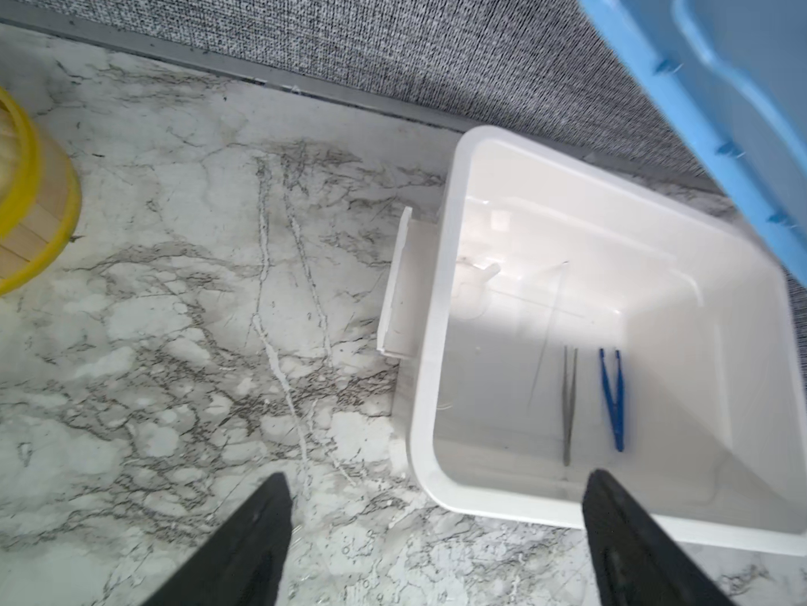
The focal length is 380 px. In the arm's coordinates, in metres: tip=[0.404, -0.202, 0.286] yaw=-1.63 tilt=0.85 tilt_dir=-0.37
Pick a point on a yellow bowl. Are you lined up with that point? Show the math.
Yellow bowl: pixel (12, 242)
Spot straight below the gripper: (330, 438)
Offset right in the image ≈ -0.230 m
Offset up in the image ≈ 0.127 m
Image right, in the arm's axes = (cos(yaw), sin(yaw)) = (cos(-1.63), sin(-1.63)) = (-0.059, -0.998)
Image up, in the arm's axes = (-sin(yaw), cos(yaw)) = (0.998, -0.059)
Move = offset right * image right + offset up * image up = -0.230 * (-0.059, -0.998) + 0.127 * (0.998, -0.059) = (0.140, 0.222) m
Target = tip + move = (0.404, -0.202) + (0.140, 0.222) = (0.544, 0.020) m
Length of the move = sqrt(0.140^2 + 0.222^2) = 0.262 m
Lined up (within 0.02 m)? 0.262 >= 0.02, so no
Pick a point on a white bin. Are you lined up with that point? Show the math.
White bin: pixel (559, 257)
Spot straight below the gripper: (330, 438)
Offset right in the image ≈ 0.222 m
Offset up in the image ≈ 0.167 m
Image right, in the arm's axes = (cos(yaw), sin(yaw)) = (cos(-1.63), sin(-1.63)) = (-0.059, -0.998)
Image up, in the arm's axes = (-sin(yaw), cos(yaw)) = (0.998, -0.059)
Move = offset right * image right + offset up * image up = 0.222 * (-0.059, -0.998) + 0.167 * (0.998, -0.059) = (0.154, -0.231) m
Target = tip + move = (0.404, -0.202) + (0.154, -0.231) = (0.558, -0.433) m
Length of the move = sqrt(0.154^2 + (-0.231)^2) = 0.278 m
Lined up (within 0.02 m)? 0.278 >= 0.02, so no
